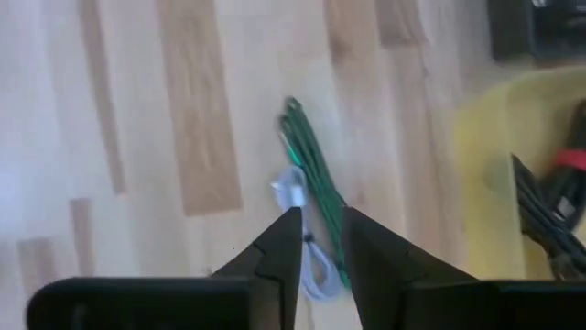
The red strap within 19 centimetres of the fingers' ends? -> no
